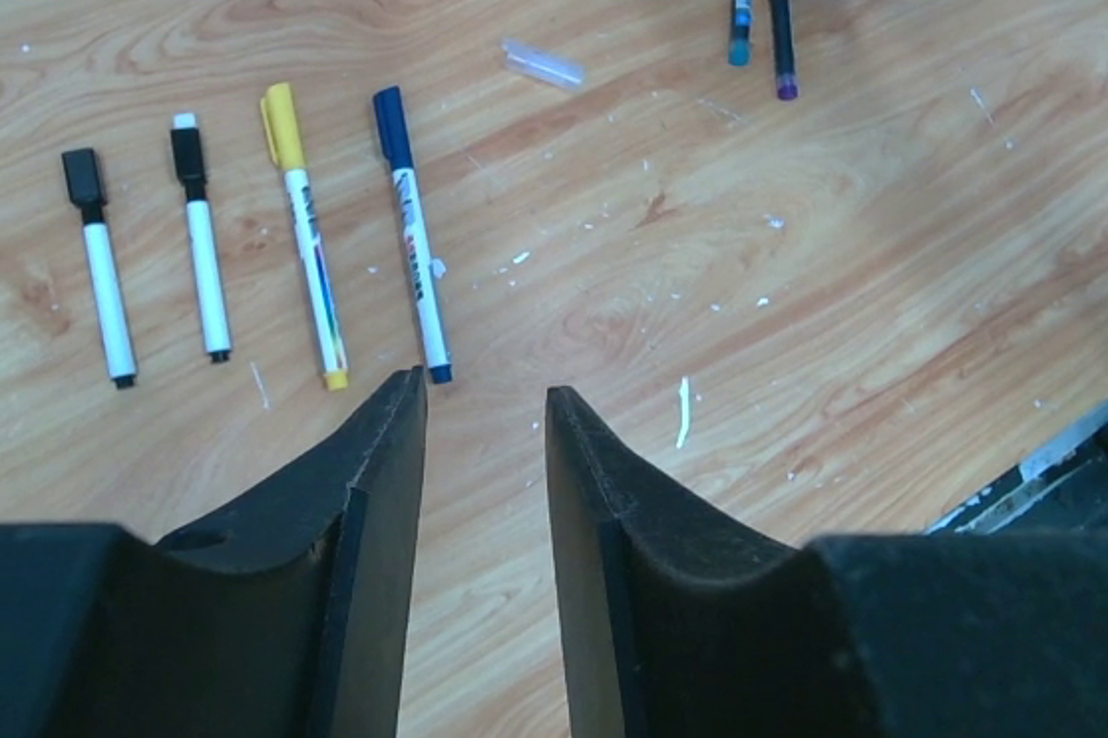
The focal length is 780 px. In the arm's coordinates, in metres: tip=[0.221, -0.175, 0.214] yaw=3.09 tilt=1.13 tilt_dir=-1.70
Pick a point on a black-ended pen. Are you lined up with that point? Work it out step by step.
Black-ended pen: pixel (82, 168)
Going straight down, the gripper lands at: (403, 446)
Gap right in the picture ≈ -0.143 m
Gap up in the picture ≈ 0.109 m
Picture right, in the arm's axes = (cos(yaw), sin(yaw)) = (cos(3.09), sin(3.09)) = (-0.999, 0.052)
Picture up, in the arm's axes = (-sin(yaw), cos(yaw)) = (-0.052, -0.999)
Move = gap right * picture right + gap up * picture up = -0.143 * (-0.999, 0.052) + 0.109 * (-0.052, -0.999) = (0.137, -0.116) m
Goal = tip + move = (0.221, -0.175) + (0.137, -0.116) = (0.358, -0.291) m
Distance to move = sqrt(0.137^2 + (-0.116)^2) = 0.180 m
Lined up (within 0.02 m)? 0.180 >= 0.02, so no
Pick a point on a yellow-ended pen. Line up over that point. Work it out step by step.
Yellow-ended pen: pixel (277, 104)
Going straight down, the gripper lands at: (403, 446)
Gap right in the picture ≈ -0.066 m
Gap up in the picture ≈ 0.149 m
Picture right, in the arm's axes = (cos(yaw), sin(yaw)) = (cos(3.09), sin(3.09)) = (-0.999, 0.052)
Picture up, in the arm's axes = (-sin(yaw), cos(yaw)) = (-0.052, -0.999)
Move = gap right * picture right + gap up * picture up = -0.066 * (-0.999, 0.052) + 0.149 * (-0.052, -0.999) = (0.058, -0.152) m
Goal = tip + move = (0.221, -0.175) + (0.058, -0.152) = (0.279, -0.327) m
Distance to move = sqrt(0.058^2 + (-0.152)^2) = 0.163 m
Lined up before the move (within 0.02 m)? 0.163 >= 0.02, so no
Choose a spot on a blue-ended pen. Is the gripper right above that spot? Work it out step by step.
Blue-ended pen: pixel (390, 124)
Going straight down, the gripper lands at: (403, 446)
Gap right in the picture ≈ -0.015 m
Gap up in the picture ≈ 0.145 m
Picture right, in the arm's axes = (cos(yaw), sin(yaw)) = (cos(3.09), sin(3.09)) = (-0.999, 0.052)
Picture up, in the arm's axes = (-sin(yaw), cos(yaw)) = (-0.052, -0.999)
Move = gap right * picture right + gap up * picture up = -0.015 * (-0.999, 0.052) + 0.145 * (-0.052, -0.999) = (0.007, -0.146) m
Goal = tip + move = (0.221, -0.175) + (0.007, -0.146) = (0.228, -0.321) m
Distance to move = sqrt(0.007^2 + (-0.146)^2) = 0.146 m
Lined up (within 0.02 m)? 0.146 >= 0.02, so no
